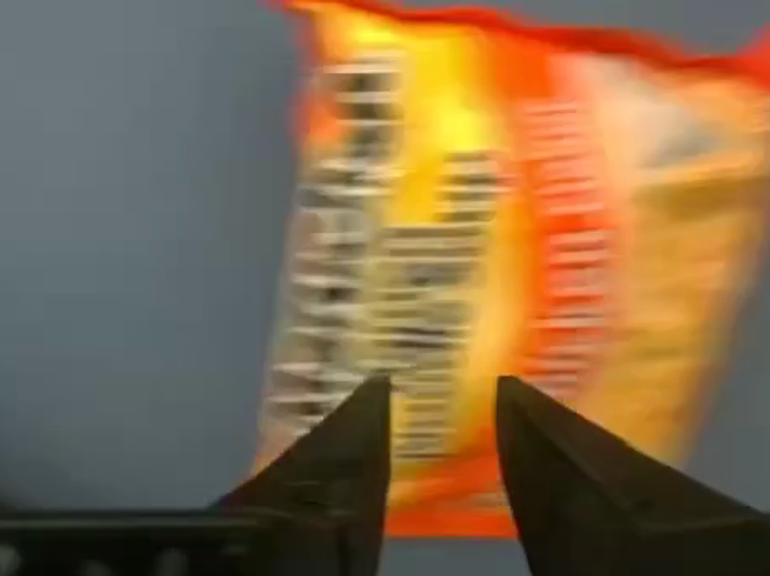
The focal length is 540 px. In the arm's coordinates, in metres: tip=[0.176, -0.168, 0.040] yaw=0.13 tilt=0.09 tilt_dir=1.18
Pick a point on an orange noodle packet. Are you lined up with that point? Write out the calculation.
Orange noodle packet: pixel (492, 193)
Where the gripper would land: (422, 326)
Offset right in the image ≈ 0.010 m
Offset up in the image ≈ 0.040 m
Image right, in the arm's axes = (cos(yaw), sin(yaw)) = (cos(0.13), sin(0.13)) = (0.992, 0.130)
Image up, in the arm's axes = (-sin(yaw), cos(yaw)) = (-0.130, 0.992)
Move = offset right × image right + offset up × image up = 0.010 × (0.992, 0.130) + 0.040 × (-0.130, 0.992) = (0.005, 0.041) m
New position = tip + move = (0.176, -0.168) + (0.005, 0.041) = (0.181, -0.127) m
Length of the move = √(0.005² + 0.041²) = 0.041 m
Lined up (within 0.02 m)? 0.041 ≥ 0.02, so no
